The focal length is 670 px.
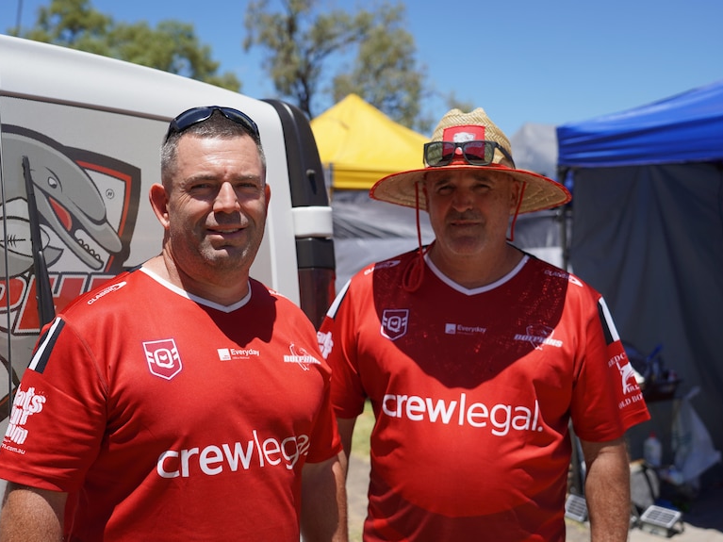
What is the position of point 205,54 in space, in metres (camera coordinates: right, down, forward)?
(-6.57, -9.10, 28.01)

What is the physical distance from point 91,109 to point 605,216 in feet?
15.8

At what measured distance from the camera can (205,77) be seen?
1078 inches

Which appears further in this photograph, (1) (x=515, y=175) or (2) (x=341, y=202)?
(2) (x=341, y=202)

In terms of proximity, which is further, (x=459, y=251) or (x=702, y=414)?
(x=702, y=414)

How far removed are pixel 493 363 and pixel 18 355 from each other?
1327mm

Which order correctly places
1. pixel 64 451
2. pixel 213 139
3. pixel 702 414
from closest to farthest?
pixel 64 451, pixel 213 139, pixel 702 414

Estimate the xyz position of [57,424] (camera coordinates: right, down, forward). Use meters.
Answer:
(-0.62, 0.31, 1.35)

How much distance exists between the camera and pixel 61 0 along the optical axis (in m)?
26.8

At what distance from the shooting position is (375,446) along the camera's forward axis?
2094 millimetres

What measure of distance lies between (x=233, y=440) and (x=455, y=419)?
0.71 metres

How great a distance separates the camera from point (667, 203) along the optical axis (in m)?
5.81

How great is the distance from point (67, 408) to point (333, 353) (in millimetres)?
976

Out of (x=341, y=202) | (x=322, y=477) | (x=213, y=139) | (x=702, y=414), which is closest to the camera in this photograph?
(x=213, y=139)

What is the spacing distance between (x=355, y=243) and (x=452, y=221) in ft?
21.2

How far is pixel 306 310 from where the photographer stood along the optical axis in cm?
243

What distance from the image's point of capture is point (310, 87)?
2677 cm

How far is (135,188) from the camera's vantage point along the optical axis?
6.63 ft

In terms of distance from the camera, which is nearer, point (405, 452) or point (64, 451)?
point (64, 451)

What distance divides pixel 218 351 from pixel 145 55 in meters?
27.6

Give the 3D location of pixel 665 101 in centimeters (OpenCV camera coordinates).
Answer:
(232, -129, 518)

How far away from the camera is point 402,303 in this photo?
214cm

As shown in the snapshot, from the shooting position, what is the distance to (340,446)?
1978mm
